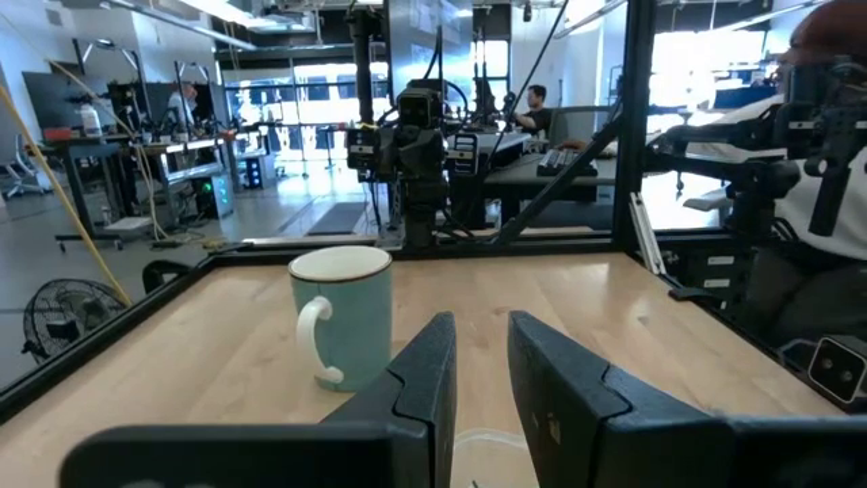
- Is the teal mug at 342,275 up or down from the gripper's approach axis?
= down
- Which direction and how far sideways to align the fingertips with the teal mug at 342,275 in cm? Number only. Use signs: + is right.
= -9.2
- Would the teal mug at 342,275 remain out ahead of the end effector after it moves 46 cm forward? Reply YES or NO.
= NO
